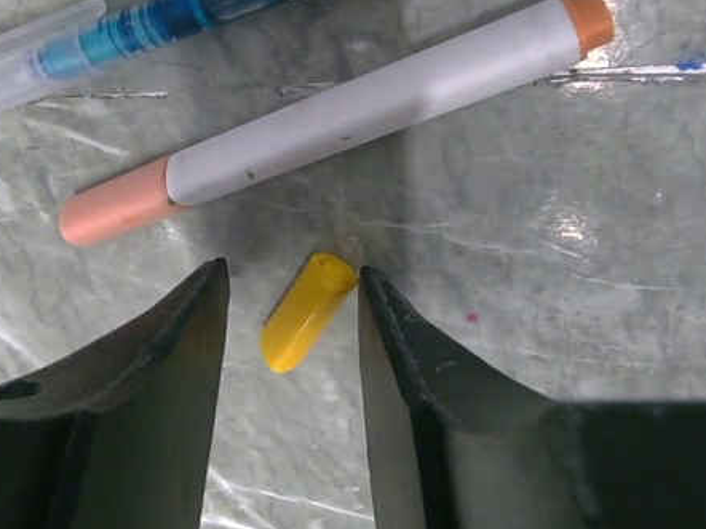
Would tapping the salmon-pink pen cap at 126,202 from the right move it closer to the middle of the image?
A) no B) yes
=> A
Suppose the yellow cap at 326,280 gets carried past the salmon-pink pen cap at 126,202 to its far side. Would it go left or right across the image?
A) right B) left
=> B
